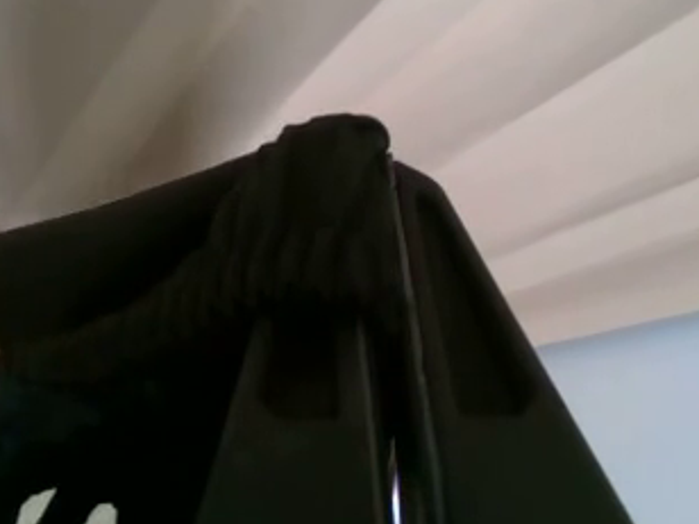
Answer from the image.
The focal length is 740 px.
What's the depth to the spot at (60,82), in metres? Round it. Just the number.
0.79
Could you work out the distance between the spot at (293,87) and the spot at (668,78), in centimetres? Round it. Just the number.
32
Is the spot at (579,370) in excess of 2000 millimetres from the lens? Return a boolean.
false
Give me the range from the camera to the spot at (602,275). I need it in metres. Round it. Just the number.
0.97
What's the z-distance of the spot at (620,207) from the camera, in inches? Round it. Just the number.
32
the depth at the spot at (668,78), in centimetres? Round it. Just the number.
60
